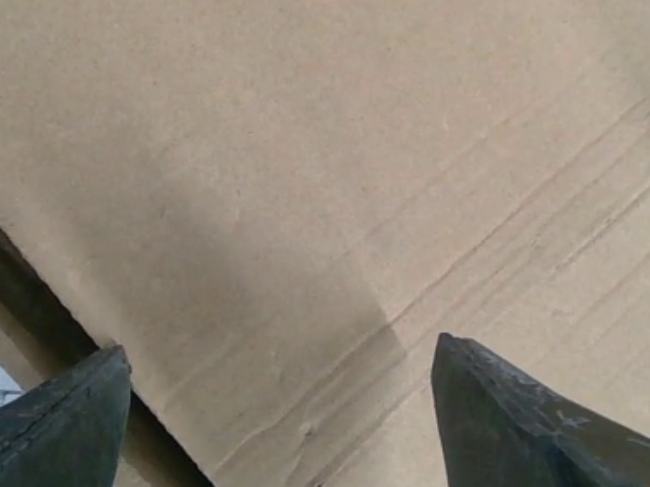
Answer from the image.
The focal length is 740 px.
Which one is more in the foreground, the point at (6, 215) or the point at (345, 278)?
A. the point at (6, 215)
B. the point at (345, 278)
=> A
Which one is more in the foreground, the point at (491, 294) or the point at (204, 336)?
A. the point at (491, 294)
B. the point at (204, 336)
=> B
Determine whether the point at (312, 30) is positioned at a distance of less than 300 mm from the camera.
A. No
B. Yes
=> B
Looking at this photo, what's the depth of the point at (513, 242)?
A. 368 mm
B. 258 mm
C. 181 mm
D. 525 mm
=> C
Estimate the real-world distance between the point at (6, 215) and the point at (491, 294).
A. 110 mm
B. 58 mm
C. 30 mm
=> A
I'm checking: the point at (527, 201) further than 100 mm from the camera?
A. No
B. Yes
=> B
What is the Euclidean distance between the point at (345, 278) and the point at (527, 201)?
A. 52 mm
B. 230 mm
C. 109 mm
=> A
